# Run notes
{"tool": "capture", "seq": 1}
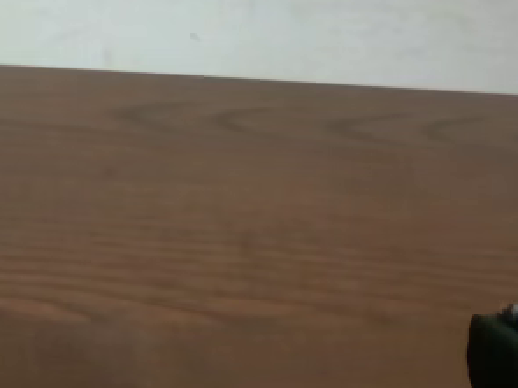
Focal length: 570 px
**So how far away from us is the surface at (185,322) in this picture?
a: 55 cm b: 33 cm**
b: 33 cm

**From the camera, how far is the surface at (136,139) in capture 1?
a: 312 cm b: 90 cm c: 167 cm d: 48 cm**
d: 48 cm

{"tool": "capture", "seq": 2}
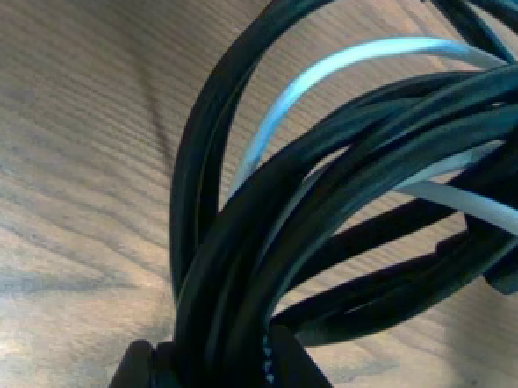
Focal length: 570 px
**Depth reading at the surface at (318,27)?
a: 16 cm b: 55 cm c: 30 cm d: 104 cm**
c: 30 cm

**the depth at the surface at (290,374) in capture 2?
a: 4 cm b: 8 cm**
b: 8 cm

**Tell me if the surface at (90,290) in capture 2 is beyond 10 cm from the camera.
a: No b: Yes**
b: Yes

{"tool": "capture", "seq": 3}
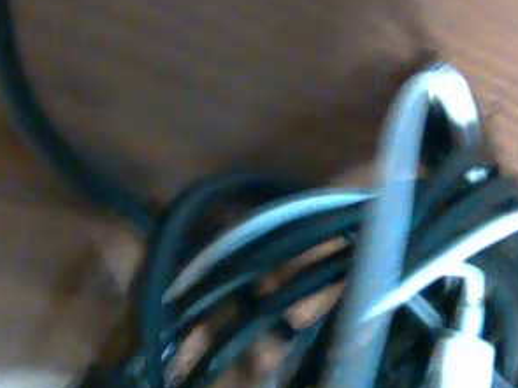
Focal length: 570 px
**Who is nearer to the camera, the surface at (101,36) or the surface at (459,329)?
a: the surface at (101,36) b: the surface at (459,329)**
a: the surface at (101,36)

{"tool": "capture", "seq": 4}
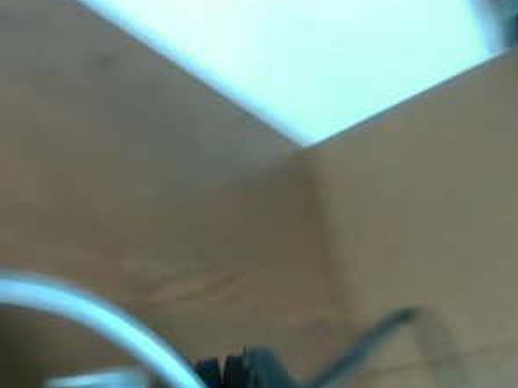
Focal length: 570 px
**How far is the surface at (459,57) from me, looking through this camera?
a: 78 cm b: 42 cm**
a: 78 cm

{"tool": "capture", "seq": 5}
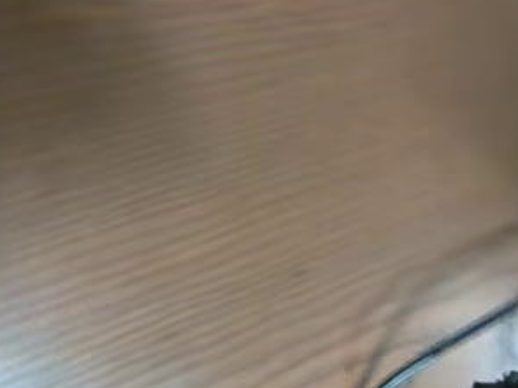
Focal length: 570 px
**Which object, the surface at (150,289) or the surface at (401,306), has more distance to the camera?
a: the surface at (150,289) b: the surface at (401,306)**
b: the surface at (401,306)

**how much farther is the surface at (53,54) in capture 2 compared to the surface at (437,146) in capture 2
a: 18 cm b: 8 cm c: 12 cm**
c: 12 cm

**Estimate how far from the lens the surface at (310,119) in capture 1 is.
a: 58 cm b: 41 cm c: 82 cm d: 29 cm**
a: 58 cm

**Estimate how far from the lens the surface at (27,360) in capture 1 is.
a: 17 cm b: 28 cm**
b: 28 cm

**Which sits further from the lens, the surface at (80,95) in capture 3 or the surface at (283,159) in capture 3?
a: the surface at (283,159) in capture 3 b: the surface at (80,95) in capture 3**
a: the surface at (283,159) in capture 3

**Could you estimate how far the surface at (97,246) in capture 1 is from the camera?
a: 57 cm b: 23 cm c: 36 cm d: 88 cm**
c: 36 cm

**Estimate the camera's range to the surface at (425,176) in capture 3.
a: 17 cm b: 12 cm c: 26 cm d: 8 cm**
b: 12 cm

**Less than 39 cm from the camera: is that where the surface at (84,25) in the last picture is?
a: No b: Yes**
b: Yes

